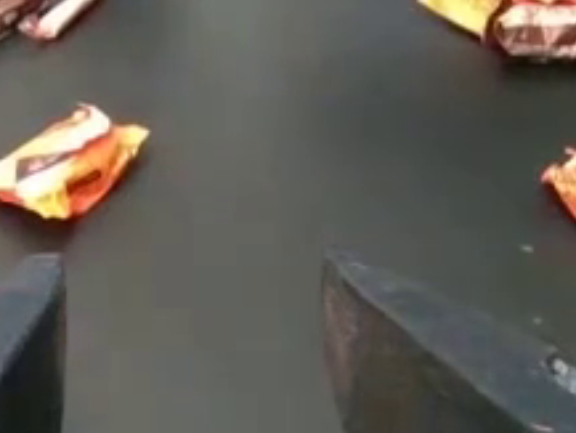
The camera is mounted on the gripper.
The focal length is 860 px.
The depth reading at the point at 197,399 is 29.5 cm.
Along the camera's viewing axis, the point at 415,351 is 8.4 cm out.
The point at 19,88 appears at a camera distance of 43.0 cm.
